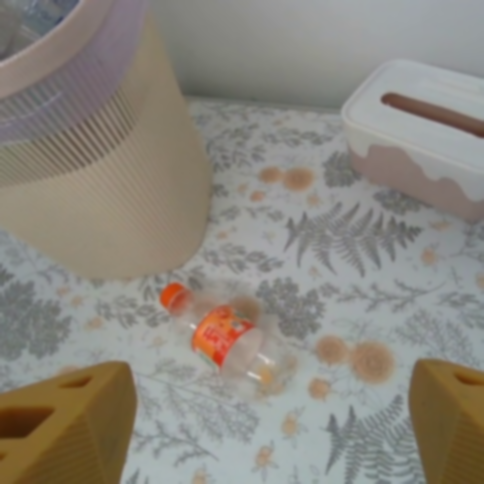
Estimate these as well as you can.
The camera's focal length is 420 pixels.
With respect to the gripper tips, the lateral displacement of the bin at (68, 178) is 16.7cm to the left.
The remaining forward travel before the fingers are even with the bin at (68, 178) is 25.6cm.
